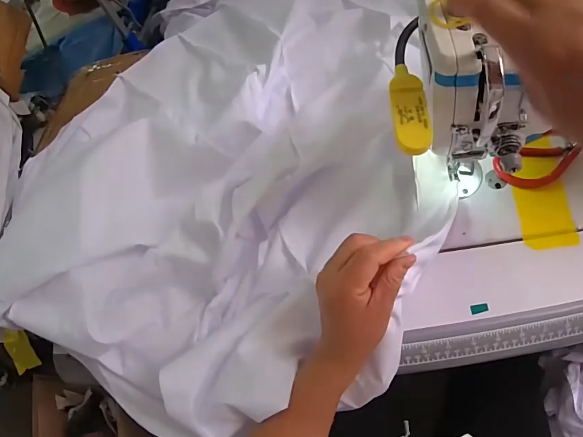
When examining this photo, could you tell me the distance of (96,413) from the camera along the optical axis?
730mm

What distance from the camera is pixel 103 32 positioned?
3.230 ft

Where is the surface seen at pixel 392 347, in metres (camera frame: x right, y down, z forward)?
(0.090, 0.118, 0.362)

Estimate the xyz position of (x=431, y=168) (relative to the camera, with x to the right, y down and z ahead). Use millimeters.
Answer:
(152, -56, 440)

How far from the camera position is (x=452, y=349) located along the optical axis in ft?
1.257

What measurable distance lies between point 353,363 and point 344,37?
45.2cm

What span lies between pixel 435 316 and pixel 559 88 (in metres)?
0.306

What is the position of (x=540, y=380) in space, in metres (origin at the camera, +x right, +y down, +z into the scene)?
(0.428, 0.291, 0.605)

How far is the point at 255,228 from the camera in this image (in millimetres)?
475

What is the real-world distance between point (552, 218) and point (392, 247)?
21.5cm

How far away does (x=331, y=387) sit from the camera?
0.346 metres

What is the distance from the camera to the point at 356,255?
0.316m

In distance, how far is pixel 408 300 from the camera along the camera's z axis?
407 mm

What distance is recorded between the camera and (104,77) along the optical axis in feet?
2.573

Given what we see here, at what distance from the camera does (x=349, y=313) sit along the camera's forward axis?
320 millimetres
